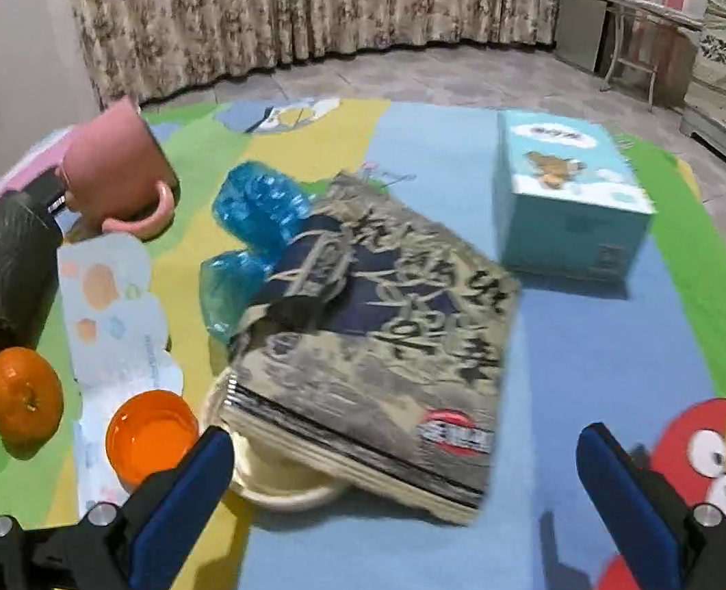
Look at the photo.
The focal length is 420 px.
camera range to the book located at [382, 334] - 143 millimeters
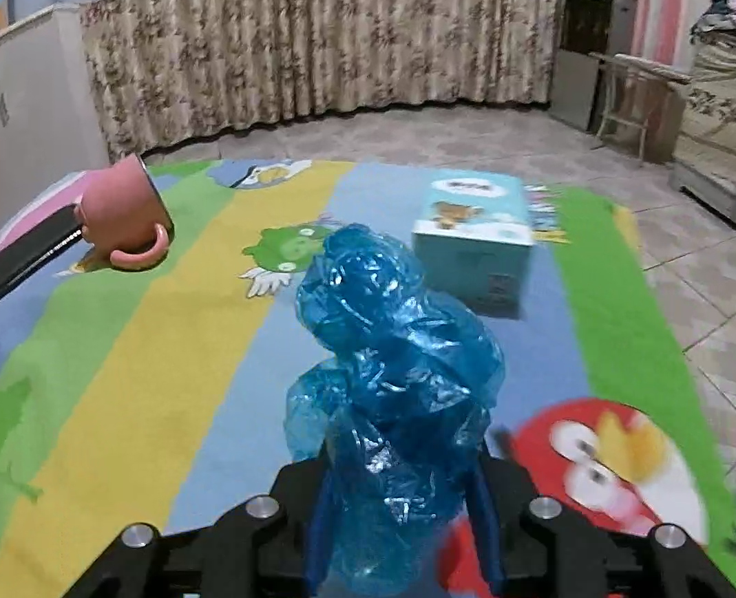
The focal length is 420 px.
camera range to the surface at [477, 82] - 2410 millimeters
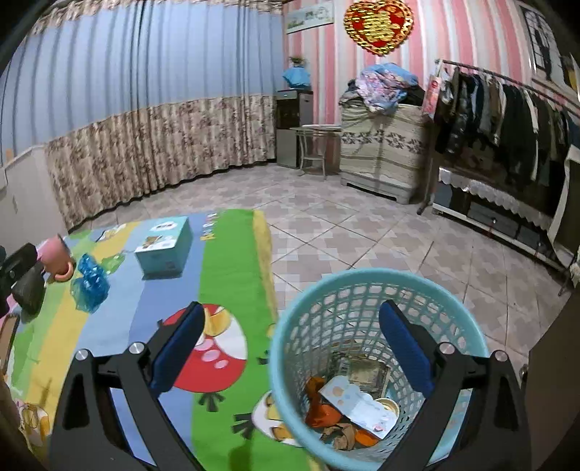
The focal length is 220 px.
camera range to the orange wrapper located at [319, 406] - 285 millimeters
